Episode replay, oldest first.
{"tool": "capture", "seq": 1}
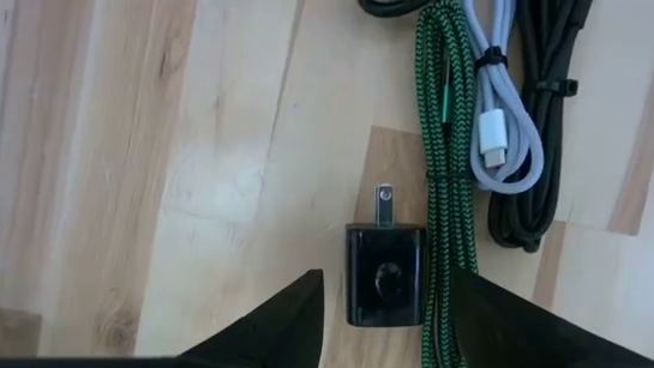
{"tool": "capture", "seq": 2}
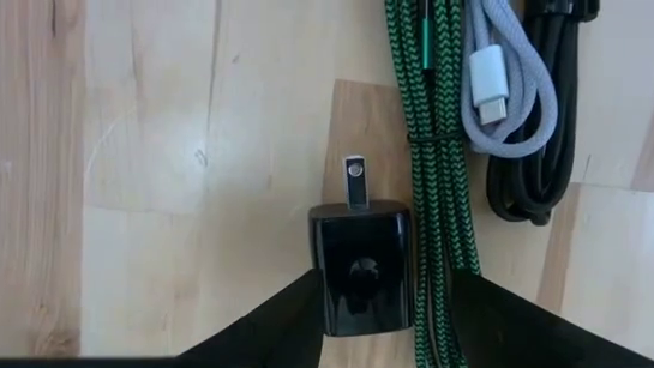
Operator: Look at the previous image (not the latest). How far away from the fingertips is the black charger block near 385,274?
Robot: Around 39 mm.
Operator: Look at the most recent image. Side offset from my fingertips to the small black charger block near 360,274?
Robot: Left 9 mm.
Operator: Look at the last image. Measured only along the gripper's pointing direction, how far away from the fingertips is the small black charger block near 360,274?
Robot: Around 8 mm.
